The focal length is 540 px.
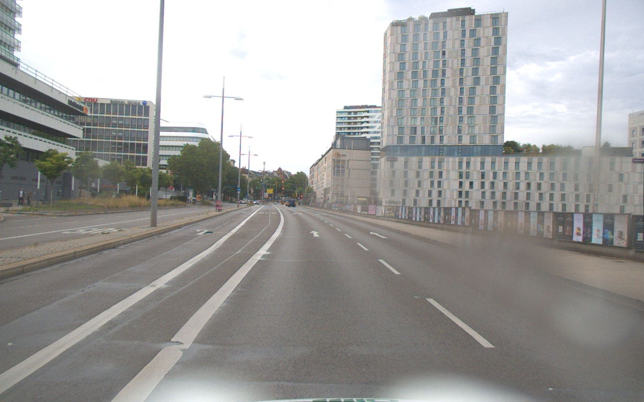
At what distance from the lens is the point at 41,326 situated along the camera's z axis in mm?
6766

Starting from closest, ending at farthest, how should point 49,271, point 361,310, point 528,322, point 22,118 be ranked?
point 528,322 → point 361,310 → point 49,271 → point 22,118

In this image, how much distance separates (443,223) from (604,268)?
1775 centimetres

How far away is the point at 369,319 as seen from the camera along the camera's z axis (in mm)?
7458

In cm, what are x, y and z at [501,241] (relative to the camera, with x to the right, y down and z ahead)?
(730, 172, 2264)

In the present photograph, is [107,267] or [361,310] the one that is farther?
[107,267]

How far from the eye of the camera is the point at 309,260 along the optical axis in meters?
14.8

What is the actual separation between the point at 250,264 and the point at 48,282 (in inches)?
185

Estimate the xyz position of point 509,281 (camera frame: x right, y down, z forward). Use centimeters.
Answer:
(385, 169, 1146)

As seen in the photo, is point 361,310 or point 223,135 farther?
point 223,135

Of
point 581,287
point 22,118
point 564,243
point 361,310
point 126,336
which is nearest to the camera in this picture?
point 126,336

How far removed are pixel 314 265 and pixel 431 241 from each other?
10208mm

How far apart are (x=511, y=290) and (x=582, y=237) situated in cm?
793

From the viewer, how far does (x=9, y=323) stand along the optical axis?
687 cm

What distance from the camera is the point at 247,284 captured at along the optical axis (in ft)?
33.5

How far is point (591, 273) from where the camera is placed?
11.8m

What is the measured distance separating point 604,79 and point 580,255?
17.5 feet

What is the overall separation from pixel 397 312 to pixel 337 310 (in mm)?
874

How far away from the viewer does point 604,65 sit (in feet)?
55.5

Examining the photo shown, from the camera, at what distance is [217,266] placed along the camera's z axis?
13.4m

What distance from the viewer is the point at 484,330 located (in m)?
6.85

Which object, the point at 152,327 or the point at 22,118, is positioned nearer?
the point at 152,327

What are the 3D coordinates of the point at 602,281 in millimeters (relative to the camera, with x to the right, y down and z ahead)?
(5371, 1568, 10569)
